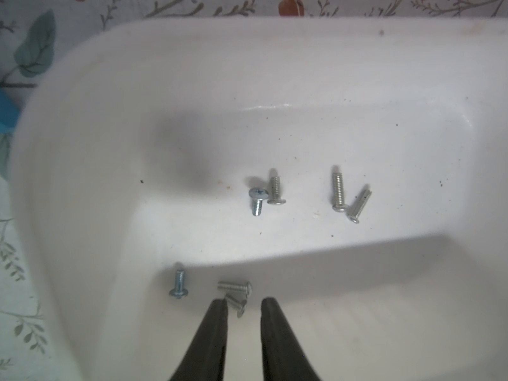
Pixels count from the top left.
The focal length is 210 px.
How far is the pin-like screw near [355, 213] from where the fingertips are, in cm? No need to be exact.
Approximately 9 centimetres.

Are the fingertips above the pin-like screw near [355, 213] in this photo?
No.

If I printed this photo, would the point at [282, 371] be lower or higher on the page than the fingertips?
Lower.

